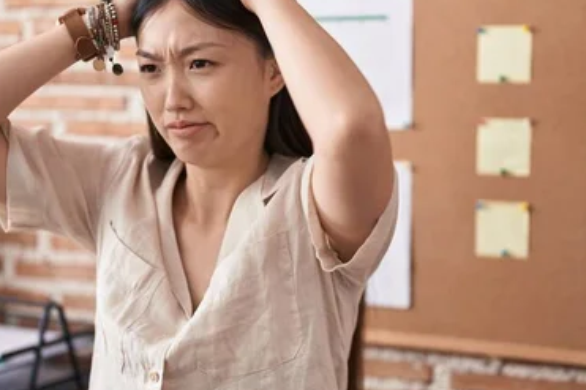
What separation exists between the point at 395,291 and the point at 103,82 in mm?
829

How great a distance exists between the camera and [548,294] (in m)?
1.97

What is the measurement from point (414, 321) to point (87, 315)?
80 cm

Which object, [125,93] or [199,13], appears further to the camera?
[125,93]

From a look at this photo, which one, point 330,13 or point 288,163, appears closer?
point 288,163

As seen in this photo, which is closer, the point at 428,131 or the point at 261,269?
the point at 261,269

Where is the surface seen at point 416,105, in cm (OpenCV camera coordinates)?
(25, -18, 206)

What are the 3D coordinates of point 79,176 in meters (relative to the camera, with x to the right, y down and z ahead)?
(-0.31, -0.03, 1.51)

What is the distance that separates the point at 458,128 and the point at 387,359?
506 mm

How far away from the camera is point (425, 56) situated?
204 cm

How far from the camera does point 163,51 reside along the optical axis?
52.8 inches

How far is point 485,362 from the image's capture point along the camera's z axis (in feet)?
6.73

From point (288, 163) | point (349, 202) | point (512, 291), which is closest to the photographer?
point (349, 202)

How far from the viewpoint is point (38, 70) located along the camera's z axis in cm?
144

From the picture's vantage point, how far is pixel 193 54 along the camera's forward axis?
133cm

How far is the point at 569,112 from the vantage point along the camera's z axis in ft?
6.35

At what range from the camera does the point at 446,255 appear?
2062mm

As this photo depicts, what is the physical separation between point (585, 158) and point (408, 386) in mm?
596

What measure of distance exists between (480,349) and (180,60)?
3.26ft

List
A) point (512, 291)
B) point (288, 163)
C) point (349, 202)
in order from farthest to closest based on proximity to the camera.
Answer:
point (512, 291) > point (288, 163) > point (349, 202)

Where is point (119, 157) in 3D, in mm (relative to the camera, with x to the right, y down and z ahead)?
(-260, -57, 1539)

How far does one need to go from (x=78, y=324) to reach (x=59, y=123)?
47cm

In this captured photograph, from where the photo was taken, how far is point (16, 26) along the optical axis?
242 centimetres
